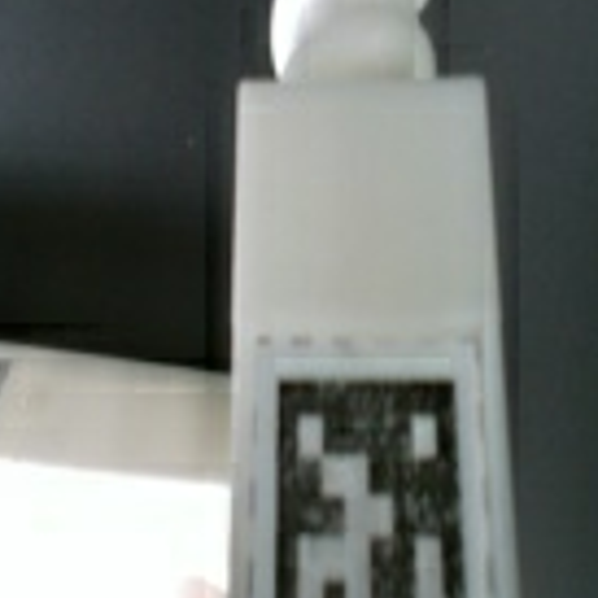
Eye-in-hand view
[request] Give an estimate of the distance between the surface at (x=63, y=504) and the surface at (x=198, y=316). Round it.
[reply] Approximately 4 cm.
[request] What distance is there between the surface at (x=525, y=325) and the surface at (x=111, y=10)? Round it.
[reply] Approximately 11 cm.
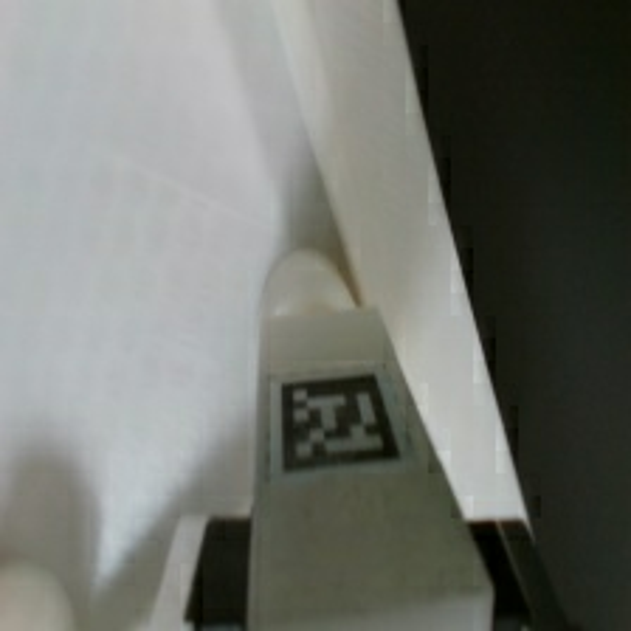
[request] Give an estimate of the distance between the surface at (x=139, y=159) and the surface at (x=176, y=302). Round it.
[reply] Approximately 3 cm.
[request] What distance is there between the surface at (x=288, y=190) and the surface at (x=376, y=305)? Round it.
[reply] Approximately 4 cm.
